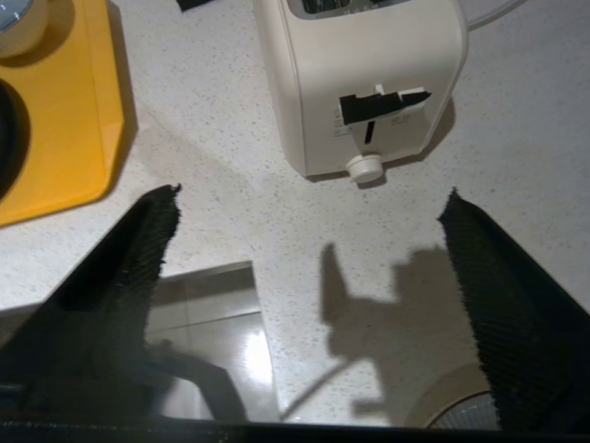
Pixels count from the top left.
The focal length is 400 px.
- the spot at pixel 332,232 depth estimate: 15.4 inches
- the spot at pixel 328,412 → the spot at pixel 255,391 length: 2.7 inches
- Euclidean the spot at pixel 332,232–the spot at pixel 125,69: 12.0 inches
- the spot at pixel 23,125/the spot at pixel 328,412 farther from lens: the spot at pixel 23,125
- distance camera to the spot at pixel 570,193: 15.5 inches
